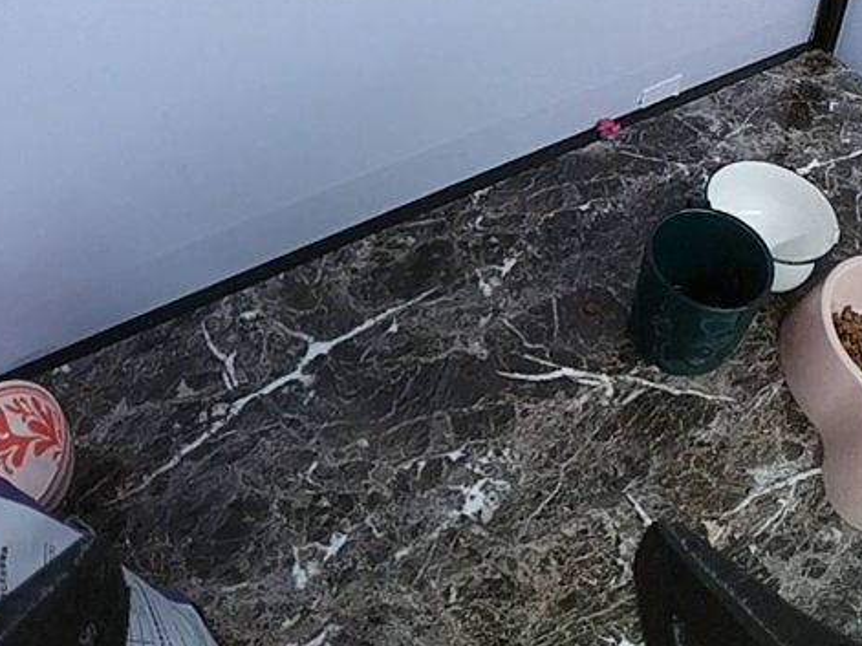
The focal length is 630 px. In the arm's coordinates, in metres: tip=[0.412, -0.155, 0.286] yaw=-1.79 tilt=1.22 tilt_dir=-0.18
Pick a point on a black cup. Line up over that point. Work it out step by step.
Black cup: pixel (707, 269)
Spot straight below the gripper: below the image
Error right in the image ≈ 0.210 m
Error up in the image ≈ 0.243 m
Image right, in the arm's axes = (cos(yaw), sin(yaw)) = (cos(-1.79), sin(-1.79)) = (-0.217, -0.976)
Image up, in the arm's axes = (-sin(yaw), cos(yaw)) = (0.976, -0.217)
Move = error right × image right + error up × image up = 0.210 × (-0.217, -0.976) + 0.243 × (0.976, -0.217) = (0.192, -0.258) m
Target = tip + move = (0.412, -0.155) + (0.192, -0.258) = (0.604, -0.413) m
Distance to move = √(0.192² + (-0.258)²) = 0.322 m
Lined up before the move (within 0.02 m)? 0.322 ≥ 0.02, so no
